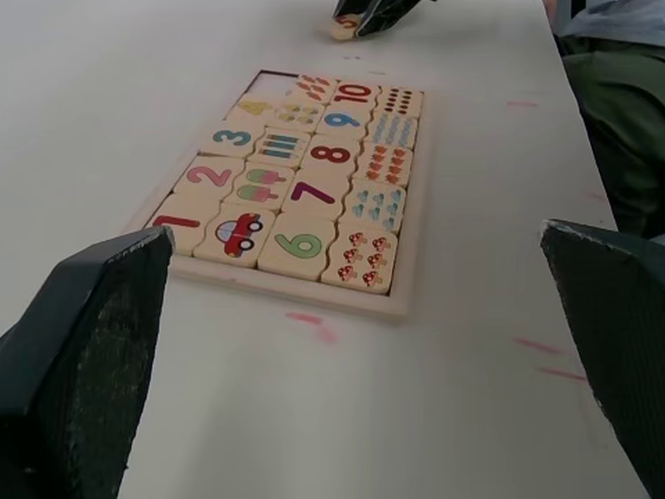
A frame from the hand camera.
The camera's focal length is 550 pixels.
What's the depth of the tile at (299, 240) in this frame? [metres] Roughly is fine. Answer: 0.24m.
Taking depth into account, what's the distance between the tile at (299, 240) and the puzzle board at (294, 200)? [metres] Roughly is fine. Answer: 0.03m.
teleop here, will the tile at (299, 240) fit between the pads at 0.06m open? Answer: Yes.
